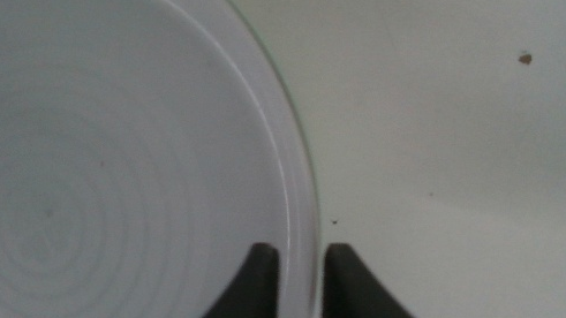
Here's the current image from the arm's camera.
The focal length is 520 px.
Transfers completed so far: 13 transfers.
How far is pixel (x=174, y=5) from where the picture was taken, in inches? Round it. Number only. 6
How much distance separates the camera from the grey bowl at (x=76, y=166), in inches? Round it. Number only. 7
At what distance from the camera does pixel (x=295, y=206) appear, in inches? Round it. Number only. 6
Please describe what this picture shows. A close, blurry view shows part of a large, pale round object with faint concentric rings and a greenish rim, resting on a light surface with a few dark specks, with two dark gripper fingertips at the bottom edge.
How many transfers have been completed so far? 13 transfers.
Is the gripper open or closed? Open, at least partly.
